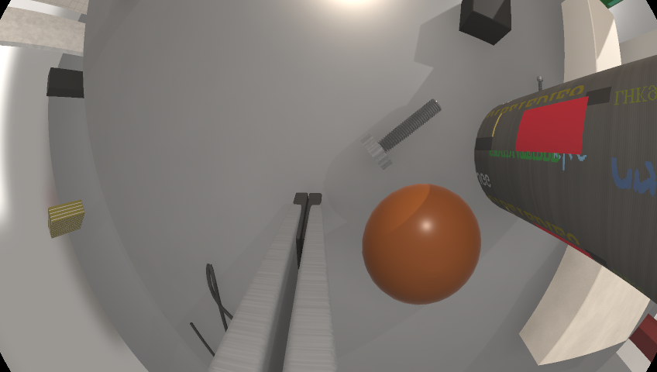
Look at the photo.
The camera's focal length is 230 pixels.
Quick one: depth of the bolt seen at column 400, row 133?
10.9 cm
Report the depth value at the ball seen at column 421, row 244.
7.4 cm
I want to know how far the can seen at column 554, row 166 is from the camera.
4.5 cm
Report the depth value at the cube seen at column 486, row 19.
7.9 cm
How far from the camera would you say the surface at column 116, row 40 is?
15.8 cm
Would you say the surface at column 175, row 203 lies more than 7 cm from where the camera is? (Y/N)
Y
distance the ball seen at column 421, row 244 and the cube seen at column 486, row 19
12.1 cm
